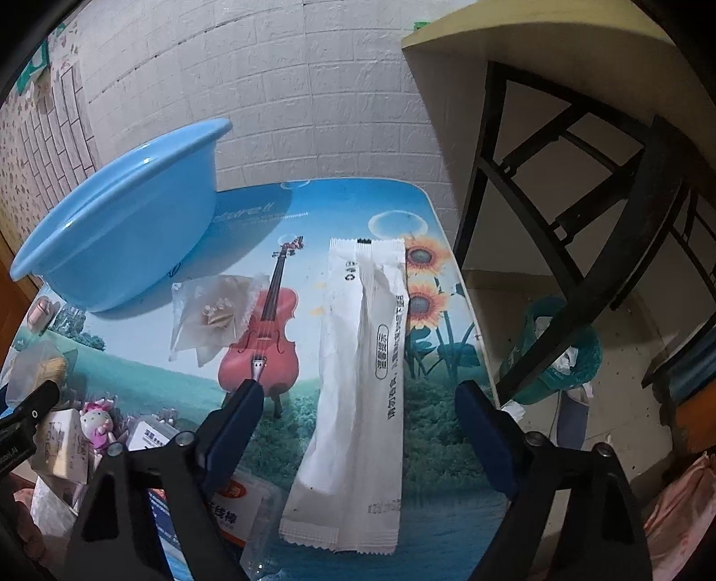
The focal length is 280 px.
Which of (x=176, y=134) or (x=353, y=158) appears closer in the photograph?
(x=176, y=134)

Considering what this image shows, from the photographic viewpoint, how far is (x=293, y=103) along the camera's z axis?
0.468 metres

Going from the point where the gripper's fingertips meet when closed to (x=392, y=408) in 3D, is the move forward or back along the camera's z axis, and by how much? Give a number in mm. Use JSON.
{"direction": "back", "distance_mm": 26}

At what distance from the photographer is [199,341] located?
14.8 centimetres

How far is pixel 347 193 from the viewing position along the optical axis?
0.859ft

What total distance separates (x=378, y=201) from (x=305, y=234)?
8.3cm

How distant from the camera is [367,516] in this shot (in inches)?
3.01

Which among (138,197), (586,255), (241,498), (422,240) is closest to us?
(241,498)

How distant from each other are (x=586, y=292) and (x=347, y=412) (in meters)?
0.268

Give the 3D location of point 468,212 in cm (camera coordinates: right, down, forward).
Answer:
(24.8, -21.2, 55.9)

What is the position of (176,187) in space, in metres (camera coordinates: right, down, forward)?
(-0.126, -0.083, 0.145)

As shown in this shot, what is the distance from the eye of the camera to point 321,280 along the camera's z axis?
179 mm

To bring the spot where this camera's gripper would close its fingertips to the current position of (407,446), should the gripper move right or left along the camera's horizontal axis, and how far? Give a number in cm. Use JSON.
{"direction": "right", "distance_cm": 2.1}

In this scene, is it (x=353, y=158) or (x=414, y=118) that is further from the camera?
(x=353, y=158)

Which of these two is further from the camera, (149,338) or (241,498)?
(149,338)

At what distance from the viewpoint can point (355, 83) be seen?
43.5 centimetres

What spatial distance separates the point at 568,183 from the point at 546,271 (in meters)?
0.379

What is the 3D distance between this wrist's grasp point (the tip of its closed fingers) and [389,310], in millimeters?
43

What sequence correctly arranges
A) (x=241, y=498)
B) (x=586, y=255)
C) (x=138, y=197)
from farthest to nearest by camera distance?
(x=586, y=255)
(x=138, y=197)
(x=241, y=498)

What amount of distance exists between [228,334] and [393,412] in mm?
108

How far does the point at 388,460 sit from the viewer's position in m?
0.088

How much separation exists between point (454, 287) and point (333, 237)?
101 millimetres

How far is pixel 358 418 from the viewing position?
0.102m

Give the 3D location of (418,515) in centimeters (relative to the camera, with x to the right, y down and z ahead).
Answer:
(2.5, 8.7, 8.8)

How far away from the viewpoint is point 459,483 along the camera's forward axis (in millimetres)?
96

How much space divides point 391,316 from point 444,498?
0.097 meters

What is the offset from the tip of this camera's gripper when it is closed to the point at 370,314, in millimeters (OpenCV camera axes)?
(5, -32, 16)
